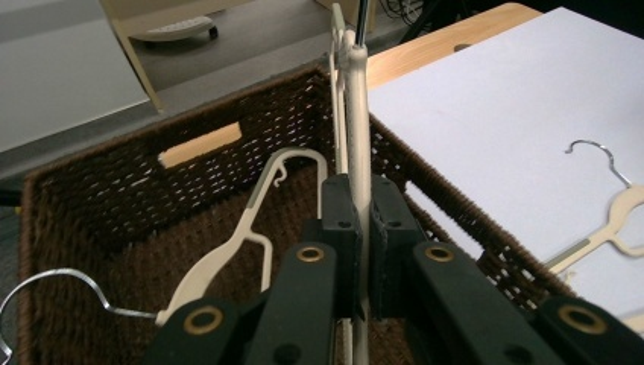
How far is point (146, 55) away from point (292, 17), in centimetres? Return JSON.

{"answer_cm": 81.8}

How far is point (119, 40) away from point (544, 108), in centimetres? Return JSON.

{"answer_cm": 132.1}

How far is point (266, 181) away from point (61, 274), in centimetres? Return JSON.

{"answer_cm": 17.0}

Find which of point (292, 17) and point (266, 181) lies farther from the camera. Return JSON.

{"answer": "point (292, 17)"}

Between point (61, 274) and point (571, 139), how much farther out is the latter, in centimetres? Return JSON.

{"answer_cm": 20.9}

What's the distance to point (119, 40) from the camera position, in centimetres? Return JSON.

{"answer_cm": 116.9}

